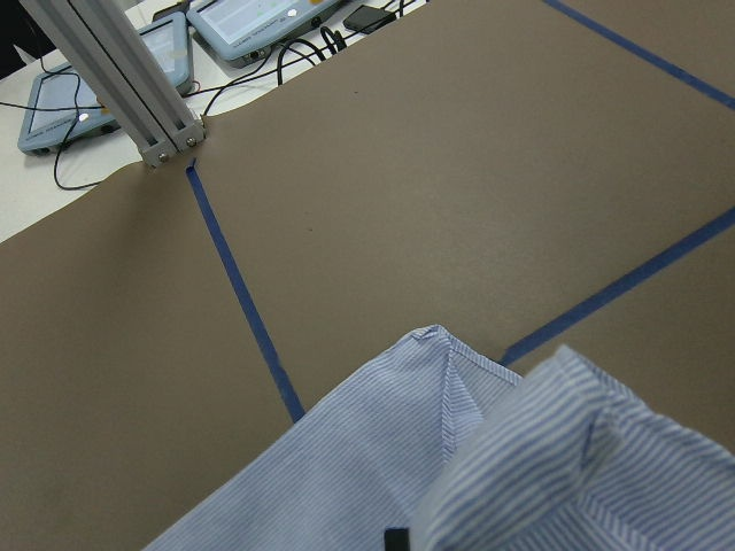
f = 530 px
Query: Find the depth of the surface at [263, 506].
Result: I'd estimate 32.1 cm.
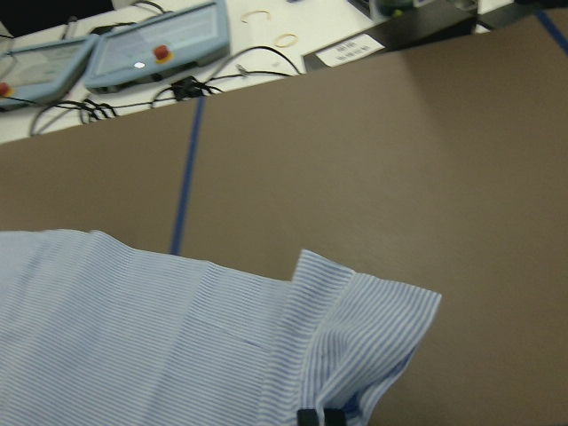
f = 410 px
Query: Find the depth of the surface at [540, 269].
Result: I'd estimate 27.3 cm.
